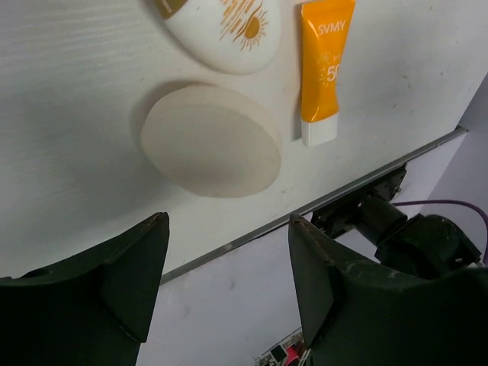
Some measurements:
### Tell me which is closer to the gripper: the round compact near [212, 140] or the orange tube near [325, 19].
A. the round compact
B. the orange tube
A

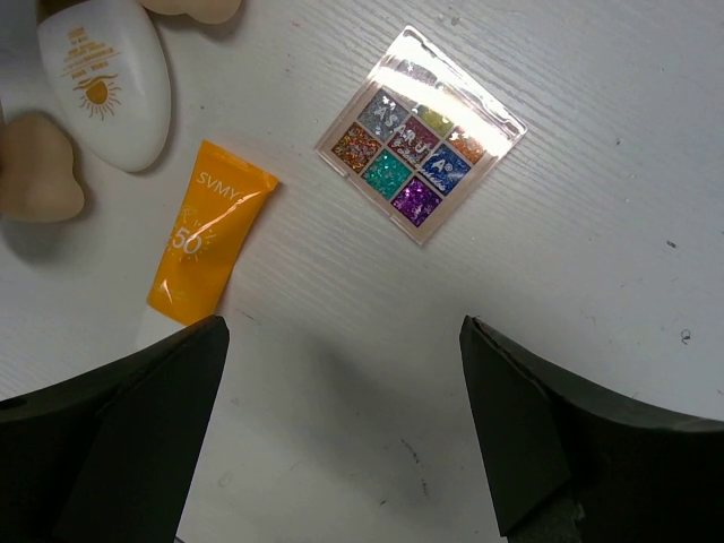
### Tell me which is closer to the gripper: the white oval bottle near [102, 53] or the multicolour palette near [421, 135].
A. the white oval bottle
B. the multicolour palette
B

